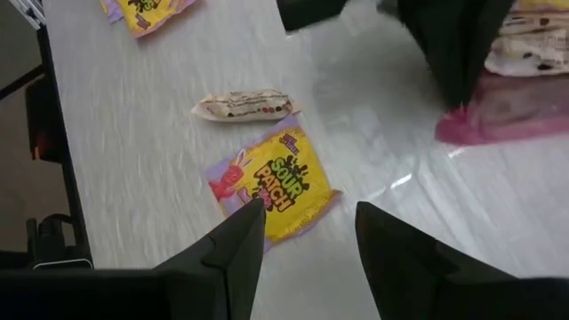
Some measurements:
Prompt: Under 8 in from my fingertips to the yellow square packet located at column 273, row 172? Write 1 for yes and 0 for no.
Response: 1

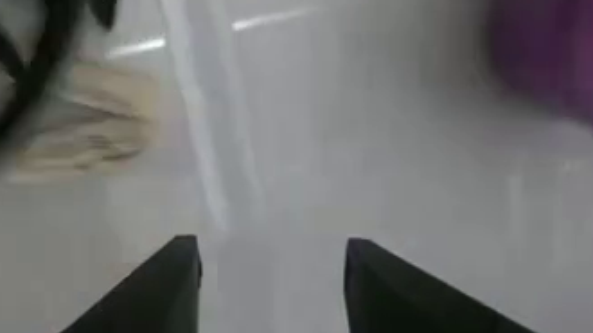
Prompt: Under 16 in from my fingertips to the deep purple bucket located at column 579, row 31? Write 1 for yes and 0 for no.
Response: 1

